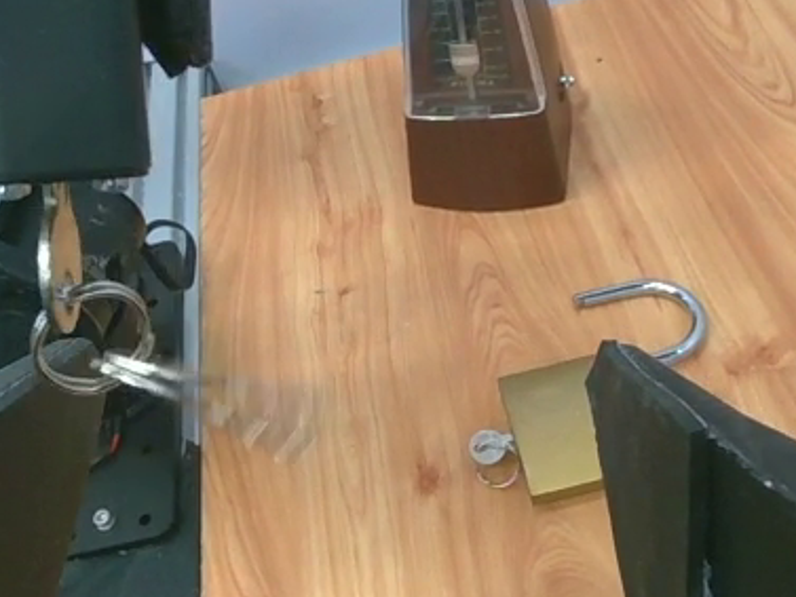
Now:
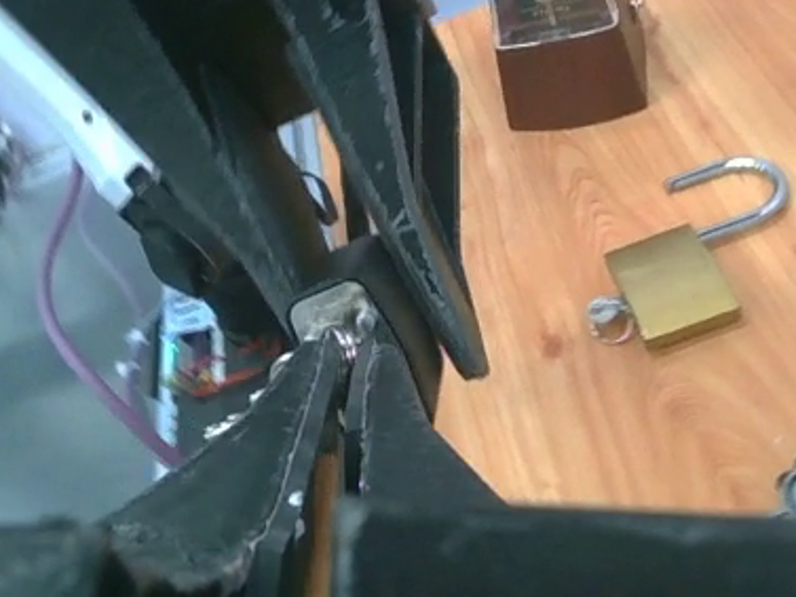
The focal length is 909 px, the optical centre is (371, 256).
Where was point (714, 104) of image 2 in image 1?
[637, 209]
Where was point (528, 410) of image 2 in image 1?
[391, 556]
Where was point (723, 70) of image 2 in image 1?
[650, 169]
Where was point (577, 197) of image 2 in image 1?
[477, 297]
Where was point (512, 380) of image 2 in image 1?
[377, 516]
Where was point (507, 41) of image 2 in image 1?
[419, 109]
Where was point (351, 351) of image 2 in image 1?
moved
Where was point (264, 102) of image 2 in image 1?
moved
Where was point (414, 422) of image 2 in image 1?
on the gripper
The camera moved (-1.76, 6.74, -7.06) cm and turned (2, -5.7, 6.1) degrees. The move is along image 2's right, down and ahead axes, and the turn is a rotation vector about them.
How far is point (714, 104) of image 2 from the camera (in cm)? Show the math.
Same point in image 1: (637, 209)
Lens distortion: small
Without the rotation = (637, 209) rotated by (-2, 5.7, -6.1) degrees = (733, 206)
Shift in y = 206 − 104 = 102 px
Pixels from centre = 206 − 256 = -50 px
Depth = (focal length × move down − pixels from centre × move ahead) ÷ shift = (909 × 6.74 − (-50) × (-7.06)) ÷ 102 = (6126.66 − 353) ÷ 102 = 5773.66 ÷ 102 = 56.6 cm
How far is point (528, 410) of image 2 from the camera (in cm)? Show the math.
Same point in image 1: (391, 556)
Lens distortion: small
Without the rotation = (391, 556) rotated by (-2, 5.7, -6.1) degrees = (517, 586)
Shift in y = 586 − 410 = 176 px
Pixels from centre = 586 − 256 = 330 px
Depth = (focal length × move down − pixels from centre × move ahead) ÷ shift = (909 × 6.74 − 330 × (-7.06)) ÷ 176 = (6126.66 − (-2329.8)) ÷ 176 = 8456.46 ÷ 176 = 48.0 cm
